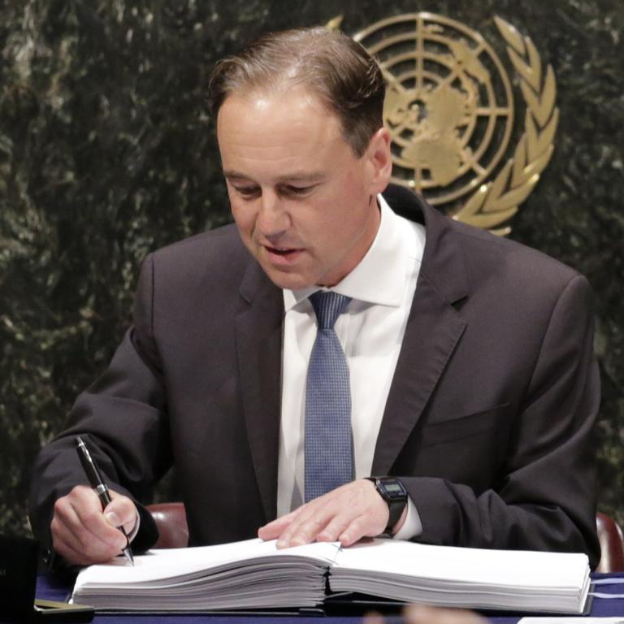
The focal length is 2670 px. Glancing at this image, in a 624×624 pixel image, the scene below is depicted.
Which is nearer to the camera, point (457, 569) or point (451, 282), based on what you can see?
point (457, 569)

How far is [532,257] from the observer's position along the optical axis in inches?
237

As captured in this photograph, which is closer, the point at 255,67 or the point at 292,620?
the point at 292,620

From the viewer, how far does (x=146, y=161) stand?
329 inches

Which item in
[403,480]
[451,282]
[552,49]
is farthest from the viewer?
[552,49]

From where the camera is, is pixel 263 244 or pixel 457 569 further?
pixel 263 244

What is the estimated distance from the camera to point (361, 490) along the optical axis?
15.3ft

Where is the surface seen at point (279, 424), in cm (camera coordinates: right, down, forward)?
(-7, 24, 573)

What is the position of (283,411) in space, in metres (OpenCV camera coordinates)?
(-0.06, 0.22, 5.77)

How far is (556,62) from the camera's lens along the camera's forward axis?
795 cm

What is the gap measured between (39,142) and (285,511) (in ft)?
9.81

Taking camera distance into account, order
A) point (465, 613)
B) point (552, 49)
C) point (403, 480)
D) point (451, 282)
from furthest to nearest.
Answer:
point (552, 49), point (451, 282), point (403, 480), point (465, 613)

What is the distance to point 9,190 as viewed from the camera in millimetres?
8445

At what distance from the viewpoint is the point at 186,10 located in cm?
829

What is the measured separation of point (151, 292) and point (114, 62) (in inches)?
89.9

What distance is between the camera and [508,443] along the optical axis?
18.5 feet

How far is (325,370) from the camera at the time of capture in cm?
563

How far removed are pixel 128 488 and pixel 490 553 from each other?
1374mm

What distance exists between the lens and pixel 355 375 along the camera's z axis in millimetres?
5742

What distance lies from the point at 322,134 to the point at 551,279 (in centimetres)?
79

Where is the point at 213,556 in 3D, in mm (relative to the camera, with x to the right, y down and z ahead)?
(-166, 410, 4477)

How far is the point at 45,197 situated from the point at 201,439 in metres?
2.70

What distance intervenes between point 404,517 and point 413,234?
58.2 inches
